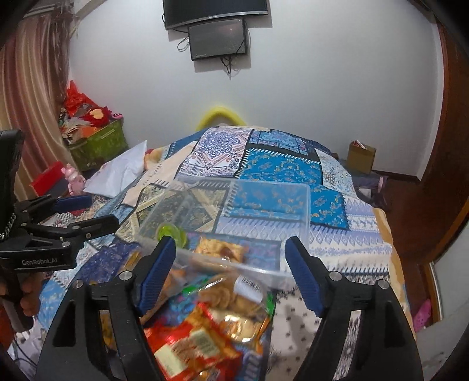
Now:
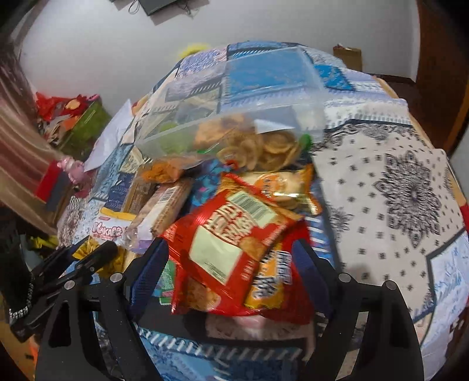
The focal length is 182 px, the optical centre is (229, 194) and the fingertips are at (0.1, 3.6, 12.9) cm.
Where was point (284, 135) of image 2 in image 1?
[252, 302]
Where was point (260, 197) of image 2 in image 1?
[216, 334]
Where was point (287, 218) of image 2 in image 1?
[226, 356]
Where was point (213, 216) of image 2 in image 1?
[177, 342]
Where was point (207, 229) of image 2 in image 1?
[170, 348]
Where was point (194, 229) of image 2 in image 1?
[162, 343]
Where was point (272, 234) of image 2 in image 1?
[211, 363]
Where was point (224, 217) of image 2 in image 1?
[183, 345]
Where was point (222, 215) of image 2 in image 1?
[182, 343]
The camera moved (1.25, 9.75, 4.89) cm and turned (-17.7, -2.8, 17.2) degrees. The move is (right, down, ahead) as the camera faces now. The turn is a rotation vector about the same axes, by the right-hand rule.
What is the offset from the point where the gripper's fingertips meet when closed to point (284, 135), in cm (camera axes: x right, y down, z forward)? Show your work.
In image 1: (252, 302)
Lens distortion: too large to triangulate
Depth by eye ≈ 15.2 cm
Right of the camera ≈ 5.0 cm
Down from the camera ≈ -5.3 cm
Offset = (right, down, depth) - fingertips = (5.0, -5.3, 15.2) - (0.1, 3.6, 12.9) = (4.9, -8.9, 2.3) cm
Between the fingers? no
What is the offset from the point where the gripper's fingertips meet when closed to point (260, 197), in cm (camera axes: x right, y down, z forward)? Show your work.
In image 1: (216, 334)
Lens distortion: too large to triangulate
Depth by eye ≈ 14.2 cm
Right of the camera = (x - centre x) × depth / focal length = (260 - 229) × 14.2 / 182 = 2.4 cm
Down from the camera = (y - centre y) × depth / focal length = (197 - 194) × 14.2 / 182 = 0.2 cm
Offset = (right, down, depth) - fingertips = (2.4, 0.2, 14.2) - (0.1, 3.6, 12.9) = (2.3, -3.4, 1.3) cm
Between the fingers? no
